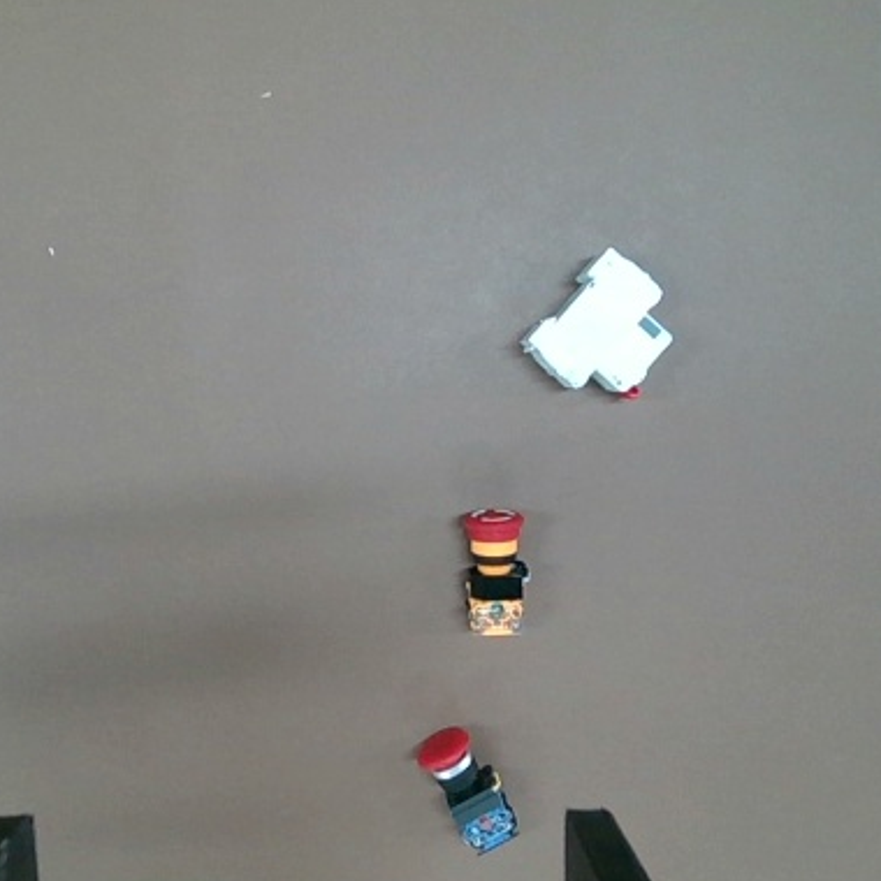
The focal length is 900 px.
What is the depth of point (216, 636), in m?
0.603
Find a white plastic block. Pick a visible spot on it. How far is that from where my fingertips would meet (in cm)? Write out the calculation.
Where the fingertips would meet: at (301, 828), depth ≈ 16.4 cm
White plastic block: at (603, 337), depth ≈ 54.0 cm
Forward = object depth − fingertip depth = 54.0 − 16.4 = 37.6 cm
Right of the fingertips ≈ 15.8 cm
Down from the fingertips ≈ -15.9 cm
Distance = √(forward² + right² + down²) = √(37.6² + 15.8² + (-15.9)²) = 43.8 cm
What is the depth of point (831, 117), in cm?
54.9
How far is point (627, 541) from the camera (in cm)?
58.9
